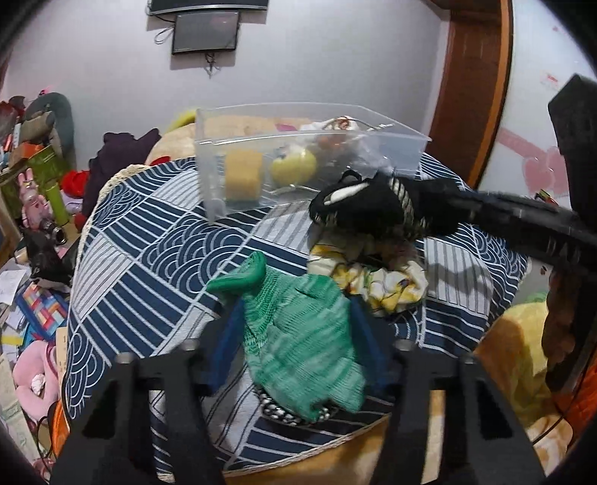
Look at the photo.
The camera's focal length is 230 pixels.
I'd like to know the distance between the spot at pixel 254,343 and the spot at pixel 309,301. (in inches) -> roughly 1.4 in
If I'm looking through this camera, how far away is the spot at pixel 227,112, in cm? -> I'd estimate 27.1 cm.
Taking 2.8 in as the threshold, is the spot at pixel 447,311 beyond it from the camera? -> Yes
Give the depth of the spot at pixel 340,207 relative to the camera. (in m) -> Its depth is about 0.146 m.
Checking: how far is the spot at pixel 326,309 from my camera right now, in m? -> Approximately 0.111 m.
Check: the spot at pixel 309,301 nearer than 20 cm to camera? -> Yes
